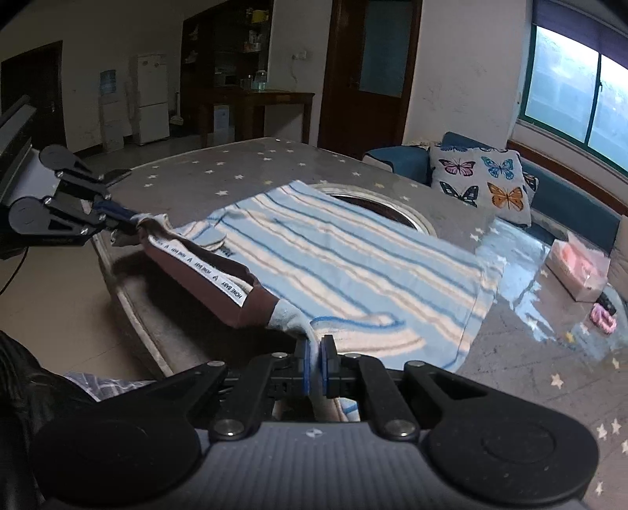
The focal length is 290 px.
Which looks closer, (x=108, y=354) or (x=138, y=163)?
(x=108, y=354)

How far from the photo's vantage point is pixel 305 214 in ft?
1.566

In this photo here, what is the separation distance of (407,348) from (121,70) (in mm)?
4987

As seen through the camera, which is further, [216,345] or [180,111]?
[180,111]

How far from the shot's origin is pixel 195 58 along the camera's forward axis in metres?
3.318

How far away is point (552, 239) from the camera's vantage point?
1323 millimetres

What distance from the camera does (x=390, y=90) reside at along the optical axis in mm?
2196

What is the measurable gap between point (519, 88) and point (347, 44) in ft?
5.062

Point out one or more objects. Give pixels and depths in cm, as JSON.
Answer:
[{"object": "desk", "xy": [220, 173], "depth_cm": 62.4}, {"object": "brown collar", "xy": [220, 283], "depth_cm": 19.2}, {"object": "striped shirt", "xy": [353, 271], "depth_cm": 35.9}]

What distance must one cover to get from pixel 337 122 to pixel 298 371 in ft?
9.346

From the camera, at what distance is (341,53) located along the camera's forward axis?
82.14 inches

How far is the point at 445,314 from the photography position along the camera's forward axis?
11.87 inches

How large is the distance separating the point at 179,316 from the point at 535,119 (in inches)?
113.29

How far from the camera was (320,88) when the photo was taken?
233.3cm

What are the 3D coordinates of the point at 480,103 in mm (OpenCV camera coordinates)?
(1161, -1170, 1541)

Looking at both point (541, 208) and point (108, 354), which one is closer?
point (108, 354)

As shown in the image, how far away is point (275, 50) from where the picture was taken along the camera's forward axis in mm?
2413

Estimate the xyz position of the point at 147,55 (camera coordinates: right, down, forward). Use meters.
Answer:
(-2.344, -3.068, 2.777)
